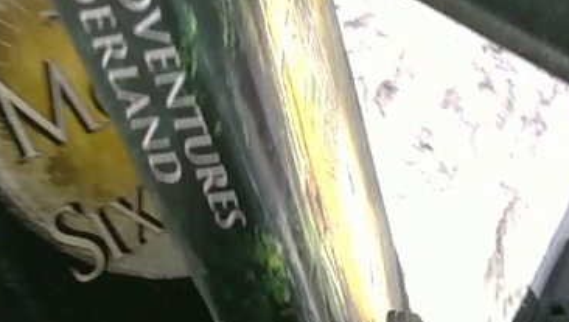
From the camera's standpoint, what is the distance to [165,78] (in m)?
0.067

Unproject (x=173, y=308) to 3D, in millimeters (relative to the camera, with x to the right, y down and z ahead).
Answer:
(-33, 45, 206)

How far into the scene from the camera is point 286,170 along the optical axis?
0.282 ft

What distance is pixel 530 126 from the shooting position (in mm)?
474

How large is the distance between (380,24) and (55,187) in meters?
0.223

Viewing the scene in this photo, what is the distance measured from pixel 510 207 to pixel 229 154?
38.3 cm

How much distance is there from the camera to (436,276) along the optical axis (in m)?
0.341

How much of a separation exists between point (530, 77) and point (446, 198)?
18.1 cm

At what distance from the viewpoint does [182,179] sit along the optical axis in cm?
7.3

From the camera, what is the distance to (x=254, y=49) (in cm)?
8.2

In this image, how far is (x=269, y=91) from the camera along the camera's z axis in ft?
0.279

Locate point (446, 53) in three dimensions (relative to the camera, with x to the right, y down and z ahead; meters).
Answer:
(0.100, -0.065, 0.413)

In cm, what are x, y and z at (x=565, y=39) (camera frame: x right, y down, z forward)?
(5.3, -2.3, 12.3)

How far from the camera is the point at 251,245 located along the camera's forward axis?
0.252 feet

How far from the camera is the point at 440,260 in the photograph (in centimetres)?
34.8

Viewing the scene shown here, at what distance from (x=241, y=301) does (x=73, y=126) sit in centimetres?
13.6
